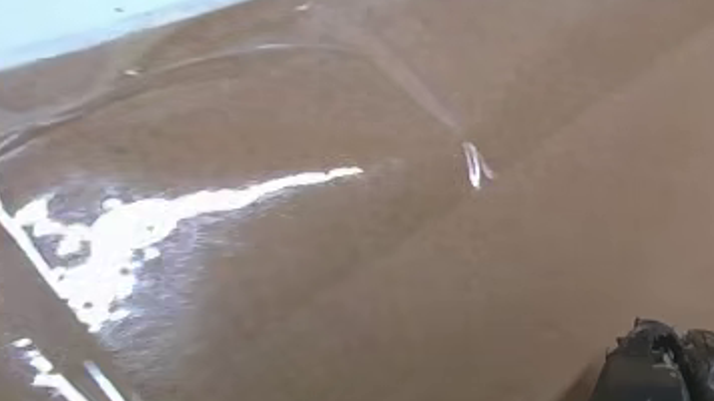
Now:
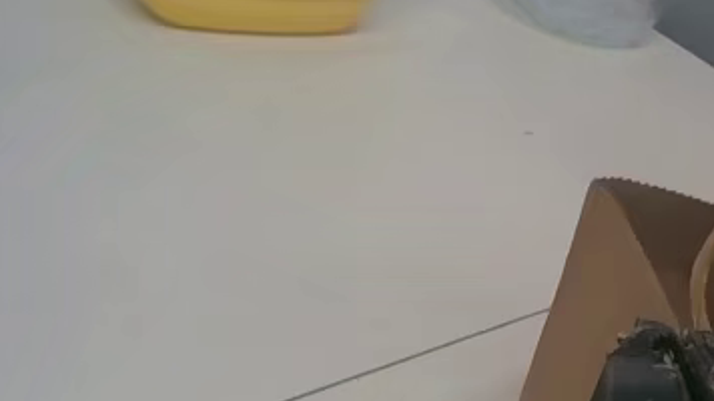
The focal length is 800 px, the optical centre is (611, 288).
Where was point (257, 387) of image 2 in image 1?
out of view
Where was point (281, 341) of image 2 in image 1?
out of view
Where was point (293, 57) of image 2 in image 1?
out of view
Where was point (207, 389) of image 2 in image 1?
out of view
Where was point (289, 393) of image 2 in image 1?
out of view
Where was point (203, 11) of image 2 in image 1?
out of view
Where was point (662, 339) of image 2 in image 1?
on the gripper
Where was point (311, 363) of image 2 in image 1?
out of view
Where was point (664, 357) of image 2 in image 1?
on the gripper
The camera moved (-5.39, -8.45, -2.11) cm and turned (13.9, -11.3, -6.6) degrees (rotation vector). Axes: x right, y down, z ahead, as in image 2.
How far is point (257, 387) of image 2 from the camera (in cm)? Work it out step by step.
Match in image 1: out of view, so can't triangulate
Estimated depth ≈ 27.2 cm
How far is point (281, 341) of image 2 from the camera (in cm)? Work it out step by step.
Match in image 1: out of view, so can't triangulate
Estimated depth ≈ 29.2 cm
